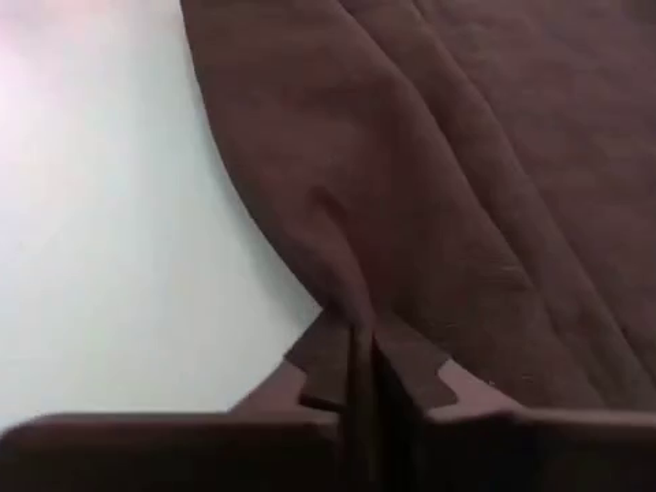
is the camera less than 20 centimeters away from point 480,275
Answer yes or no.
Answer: yes
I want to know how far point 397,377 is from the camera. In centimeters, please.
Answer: 7.0 centimeters
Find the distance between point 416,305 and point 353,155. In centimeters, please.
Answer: 4.8 centimeters
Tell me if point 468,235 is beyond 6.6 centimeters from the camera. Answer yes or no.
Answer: yes
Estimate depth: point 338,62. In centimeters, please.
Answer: 14.3 centimeters
